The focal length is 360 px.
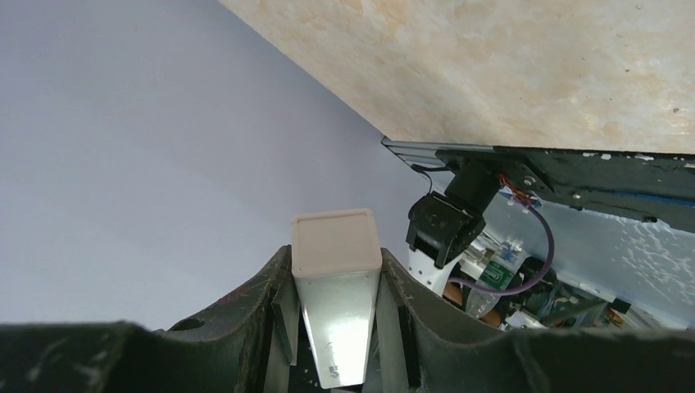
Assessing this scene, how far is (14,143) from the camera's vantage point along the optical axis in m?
0.591

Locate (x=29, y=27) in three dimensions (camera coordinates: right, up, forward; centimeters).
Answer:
(-51.6, 27.9, 57.0)

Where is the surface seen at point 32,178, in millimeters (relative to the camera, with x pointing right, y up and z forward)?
(-546, 36, 606)

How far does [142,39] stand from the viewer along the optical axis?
0.618 metres

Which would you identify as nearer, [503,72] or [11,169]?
[503,72]

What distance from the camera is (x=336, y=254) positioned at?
11.5cm

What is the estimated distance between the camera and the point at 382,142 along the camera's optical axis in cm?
78.3

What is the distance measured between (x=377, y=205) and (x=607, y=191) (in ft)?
1.618

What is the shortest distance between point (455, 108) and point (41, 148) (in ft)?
2.232

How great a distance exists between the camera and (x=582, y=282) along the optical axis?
781 millimetres

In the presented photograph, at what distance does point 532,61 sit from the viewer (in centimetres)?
26.3

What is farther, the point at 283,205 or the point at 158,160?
the point at 283,205

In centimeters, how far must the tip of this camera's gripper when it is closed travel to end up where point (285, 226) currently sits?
62.0

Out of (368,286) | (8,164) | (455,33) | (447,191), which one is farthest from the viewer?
(8,164)

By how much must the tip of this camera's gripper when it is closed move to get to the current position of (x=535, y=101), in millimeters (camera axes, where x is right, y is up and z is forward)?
(168, 106, 157)

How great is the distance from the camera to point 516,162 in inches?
16.42

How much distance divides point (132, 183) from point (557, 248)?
80.1 cm

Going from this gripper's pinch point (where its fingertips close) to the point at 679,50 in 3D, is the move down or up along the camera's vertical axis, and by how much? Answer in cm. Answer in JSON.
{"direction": "up", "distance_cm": 10.0}

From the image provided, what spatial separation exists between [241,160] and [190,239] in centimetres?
18.6

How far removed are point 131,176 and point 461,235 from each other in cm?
58.8

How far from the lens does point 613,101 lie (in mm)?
249

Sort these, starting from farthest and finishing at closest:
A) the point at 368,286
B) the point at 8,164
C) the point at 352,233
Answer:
the point at 8,164, the point at 352,233, the point at 368,286

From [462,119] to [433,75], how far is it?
0.081m

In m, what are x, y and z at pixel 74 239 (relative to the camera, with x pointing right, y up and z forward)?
(-0.499, -0.074, 0.641)

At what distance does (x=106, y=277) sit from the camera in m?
0.667

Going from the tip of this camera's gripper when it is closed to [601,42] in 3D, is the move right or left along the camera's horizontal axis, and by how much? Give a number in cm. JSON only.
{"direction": "right", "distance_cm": 15.7}

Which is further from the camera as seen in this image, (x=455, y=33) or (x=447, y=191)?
(x=447, y=191)
